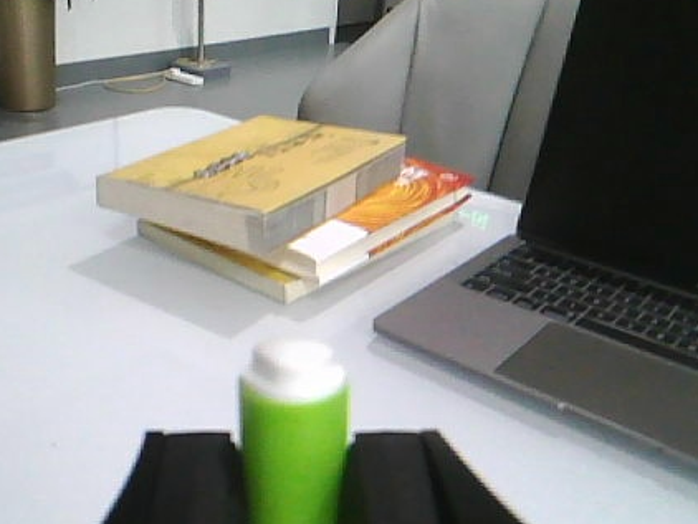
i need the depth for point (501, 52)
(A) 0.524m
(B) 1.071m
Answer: (B) 1.071m
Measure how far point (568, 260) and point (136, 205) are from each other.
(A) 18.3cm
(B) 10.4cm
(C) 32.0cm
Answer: (C) 32.0cm
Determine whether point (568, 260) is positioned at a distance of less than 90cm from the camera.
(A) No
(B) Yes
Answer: (B) Yes
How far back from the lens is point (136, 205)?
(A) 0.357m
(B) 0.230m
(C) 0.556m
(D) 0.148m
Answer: (C) 0.556m
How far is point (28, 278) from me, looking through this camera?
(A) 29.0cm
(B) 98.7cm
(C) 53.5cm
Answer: (C) 53.5cm
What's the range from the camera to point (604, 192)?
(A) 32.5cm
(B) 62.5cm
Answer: (B) 62.5cm
